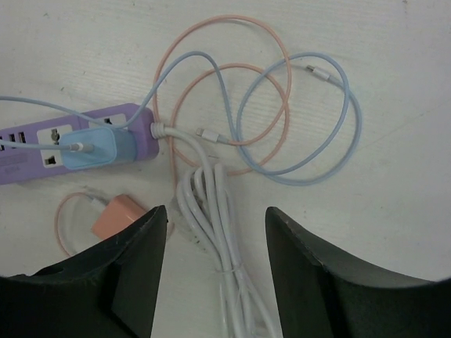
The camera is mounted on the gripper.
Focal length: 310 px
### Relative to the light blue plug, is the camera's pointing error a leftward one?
no

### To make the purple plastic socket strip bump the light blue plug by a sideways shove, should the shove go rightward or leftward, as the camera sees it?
rightward

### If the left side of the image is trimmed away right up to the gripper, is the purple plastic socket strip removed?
yes

